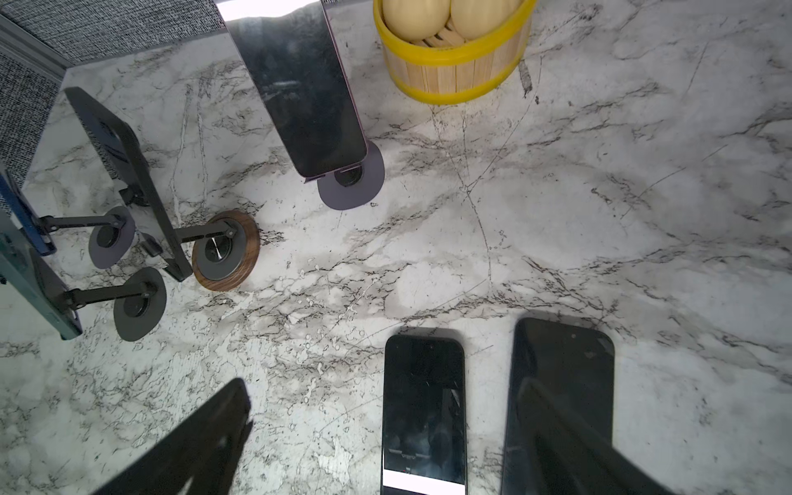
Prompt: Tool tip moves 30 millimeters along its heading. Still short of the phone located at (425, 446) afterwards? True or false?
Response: true

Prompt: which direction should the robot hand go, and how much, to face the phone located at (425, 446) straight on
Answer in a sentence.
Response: Shift 32 millimeters right and 164 millimeters down.

